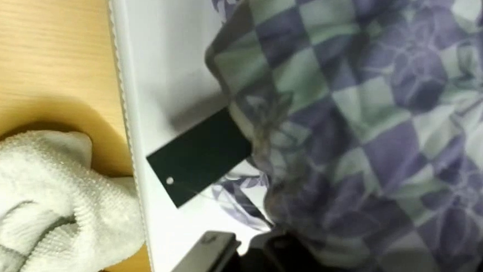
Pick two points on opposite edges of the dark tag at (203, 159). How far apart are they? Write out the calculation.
Actual span ~ 3.1 cm
Opposite edges: (184, 132), (216, 179)
Span in the image = sqrt((216 - 184)**2 + (179 - 132)**2) = 57 px
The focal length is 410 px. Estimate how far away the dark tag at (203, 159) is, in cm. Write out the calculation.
Depth = focal length * actual span / span in the image = 410 * 3.1 / 57 = 22.3 cm
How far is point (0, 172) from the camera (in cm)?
34.7
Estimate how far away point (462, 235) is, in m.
0.108
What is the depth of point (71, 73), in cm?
35.6
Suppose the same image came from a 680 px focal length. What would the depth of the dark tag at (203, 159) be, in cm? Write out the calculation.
Depth = focal length * actual span / span in the image = 680 * 3.1 / 57 = 37.0 cm
